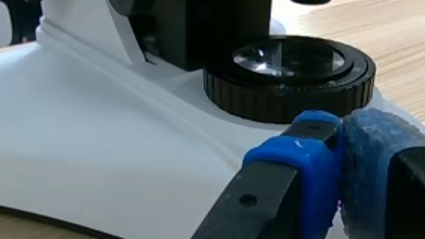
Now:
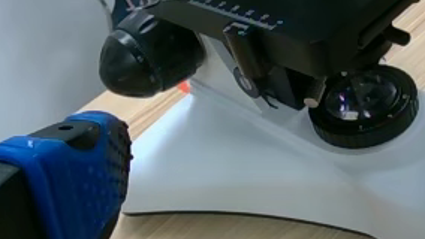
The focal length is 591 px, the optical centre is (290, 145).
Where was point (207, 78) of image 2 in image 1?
[66, 15]
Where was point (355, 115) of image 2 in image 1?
[275, 73]
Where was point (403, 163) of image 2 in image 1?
hidden
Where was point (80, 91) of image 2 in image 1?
out of view
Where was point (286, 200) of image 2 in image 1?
[127, 200]
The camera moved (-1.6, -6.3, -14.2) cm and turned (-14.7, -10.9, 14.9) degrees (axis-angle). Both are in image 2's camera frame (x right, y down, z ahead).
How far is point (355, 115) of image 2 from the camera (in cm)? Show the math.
Same point in image 1: (275, 73)
Lens distortion: small
With the camera's turn undone = (275, 73) rotated by (14.7, 10.9, -14.9) degrees = (350, -98)
Disparity in y = -98 - 115 = -213 px
Pixels from centre = -98 - 145 = -243 px
Depth = (focal length · move down - pixels from centre · move ahead) / disparity = (591 · (-6.3) - (-243) · (-14.2)) / (-213) = (-3723.3 - 3450.6) / (-213) = -7173.9 / (-213) = 33.7 cm
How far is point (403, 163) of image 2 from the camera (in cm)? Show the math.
Same point in image 1: hidden, so can't triangulate
Depth ≈ 33.0 cm
